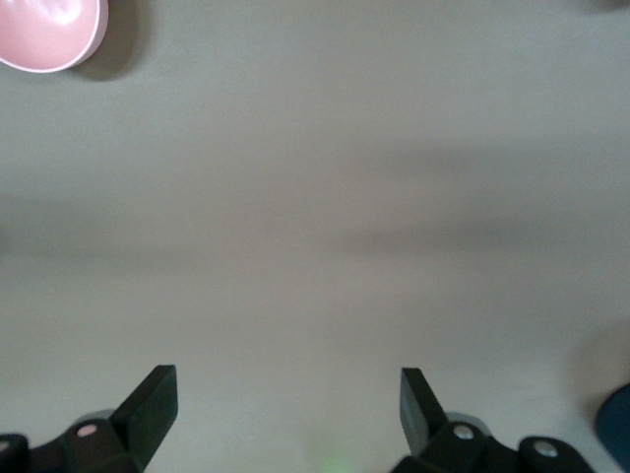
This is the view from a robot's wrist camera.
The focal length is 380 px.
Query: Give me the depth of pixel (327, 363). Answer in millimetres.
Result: 549
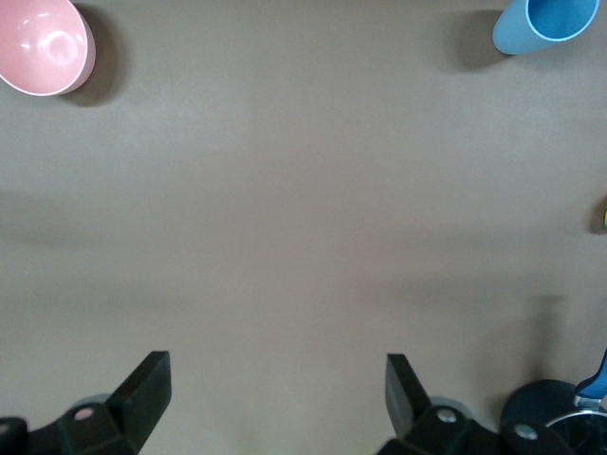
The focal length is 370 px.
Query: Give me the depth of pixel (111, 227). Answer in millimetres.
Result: 564
